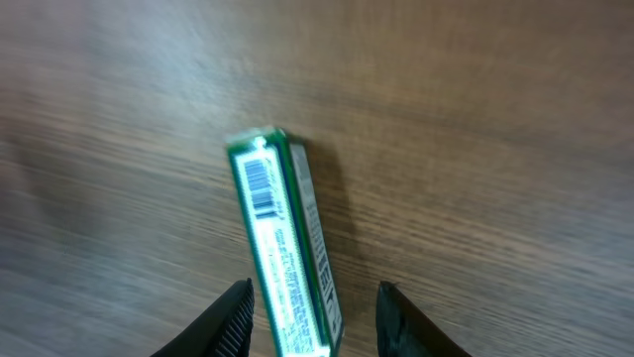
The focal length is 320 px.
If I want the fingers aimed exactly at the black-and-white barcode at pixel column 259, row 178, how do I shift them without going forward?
21 millimeters to the left and 20 millimeters up to line up with the black-and-white barcode at pixel column 259, row 178.
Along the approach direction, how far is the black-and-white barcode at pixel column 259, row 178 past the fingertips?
41 millimeters ahead.
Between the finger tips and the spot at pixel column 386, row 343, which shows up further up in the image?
The finger tips are further up in the image.
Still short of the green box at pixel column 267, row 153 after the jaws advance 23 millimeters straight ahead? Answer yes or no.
Yes
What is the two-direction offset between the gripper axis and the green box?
I'd say 18 millimeters to the left and 29 millimeters up.
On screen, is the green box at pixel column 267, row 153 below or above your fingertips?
In the image, the green box at pixel column 267, row 153 is above the fingertips.
